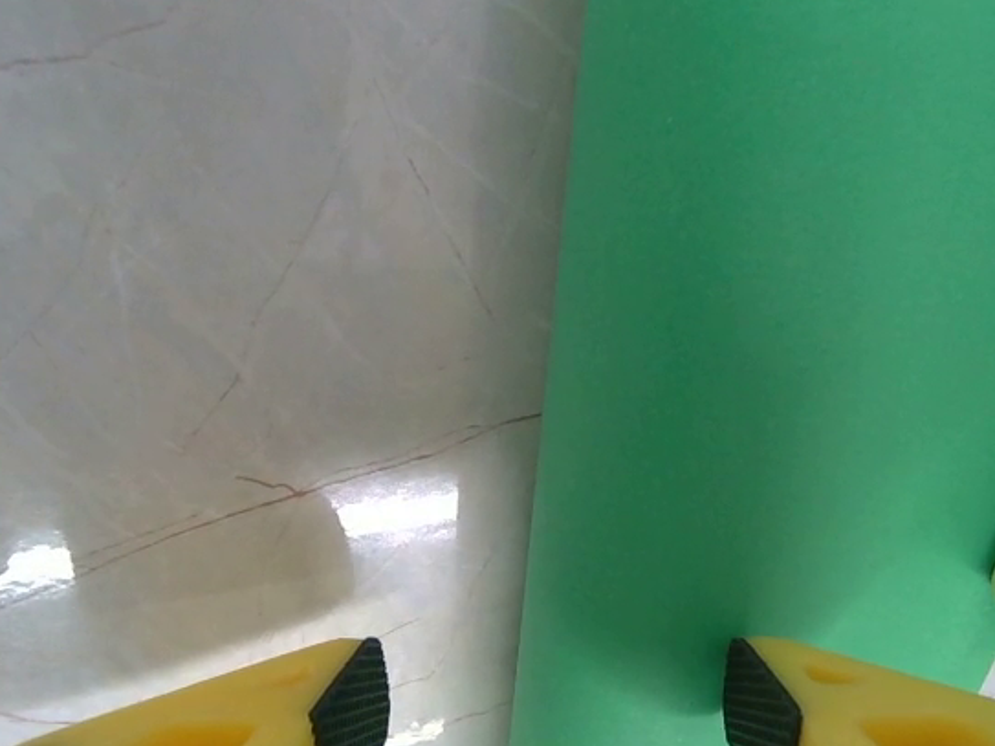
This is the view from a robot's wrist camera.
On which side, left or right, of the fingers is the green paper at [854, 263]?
right
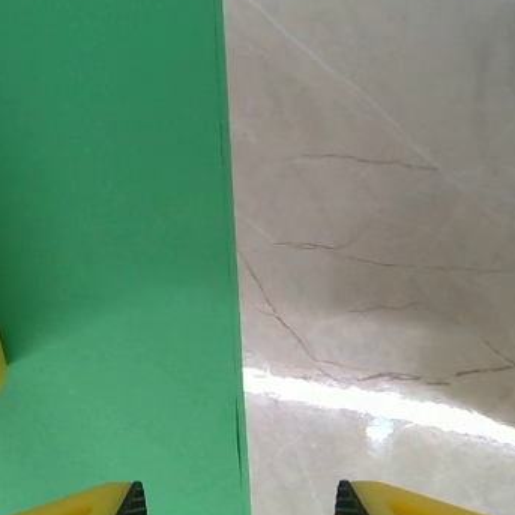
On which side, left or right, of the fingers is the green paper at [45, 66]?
left
